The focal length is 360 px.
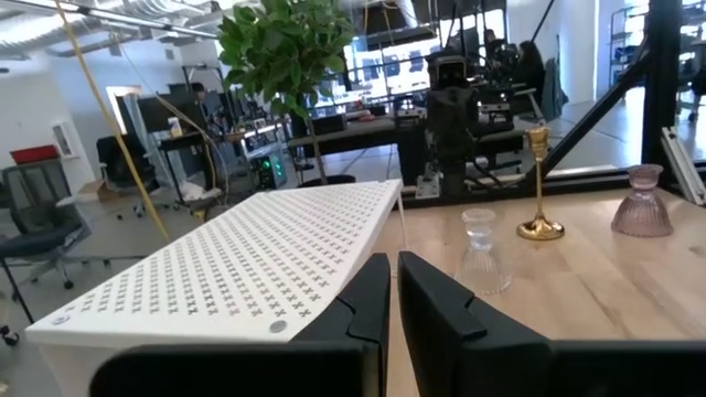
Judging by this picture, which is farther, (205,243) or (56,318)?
(205,243)

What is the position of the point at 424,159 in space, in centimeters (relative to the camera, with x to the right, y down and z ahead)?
(21.1, -13.3, 111.0)

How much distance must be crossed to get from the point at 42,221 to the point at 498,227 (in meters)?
3.87

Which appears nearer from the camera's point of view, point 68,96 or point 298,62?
point 298,62

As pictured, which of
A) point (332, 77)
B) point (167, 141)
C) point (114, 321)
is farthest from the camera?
point (167, 141)

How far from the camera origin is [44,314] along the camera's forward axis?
244.2cm

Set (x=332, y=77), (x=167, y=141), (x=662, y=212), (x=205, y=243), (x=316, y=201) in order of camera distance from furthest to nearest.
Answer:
(x=167, y=141) → (x=332, y=77) → (x=662, y=212) → (x=316, y=201) → (x=205, y=243)

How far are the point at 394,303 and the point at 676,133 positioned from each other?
59.1cm

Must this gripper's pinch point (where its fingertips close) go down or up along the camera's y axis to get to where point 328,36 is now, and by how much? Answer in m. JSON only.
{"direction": "up", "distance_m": 0.283}

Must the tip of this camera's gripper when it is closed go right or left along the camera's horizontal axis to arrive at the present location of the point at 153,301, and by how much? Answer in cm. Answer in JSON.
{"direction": "left", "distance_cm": 15.2}

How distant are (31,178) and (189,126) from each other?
171.6cm

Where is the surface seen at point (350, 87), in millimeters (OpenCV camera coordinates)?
(-17, -334, 1041)

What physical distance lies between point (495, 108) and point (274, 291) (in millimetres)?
481

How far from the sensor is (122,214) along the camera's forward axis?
15.668ft

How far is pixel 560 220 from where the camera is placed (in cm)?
58.1

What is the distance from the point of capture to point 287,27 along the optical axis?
51.3 centimetres

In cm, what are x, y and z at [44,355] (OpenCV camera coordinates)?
(-21.5, 10.6, 24.5)

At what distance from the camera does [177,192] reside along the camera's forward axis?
184.39 inches

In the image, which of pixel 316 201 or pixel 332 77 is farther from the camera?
pixel 332 77

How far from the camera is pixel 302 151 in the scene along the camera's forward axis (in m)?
1.18

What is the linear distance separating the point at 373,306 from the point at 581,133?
72.9 centimetres

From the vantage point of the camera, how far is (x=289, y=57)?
21.66 inches

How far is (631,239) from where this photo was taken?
0.49m

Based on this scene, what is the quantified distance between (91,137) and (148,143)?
3.033ft

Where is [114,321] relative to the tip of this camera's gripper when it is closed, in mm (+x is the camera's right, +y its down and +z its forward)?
(-168, 59, 121)

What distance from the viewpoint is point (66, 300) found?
260.3cm

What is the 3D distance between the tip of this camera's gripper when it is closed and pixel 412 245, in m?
0.49
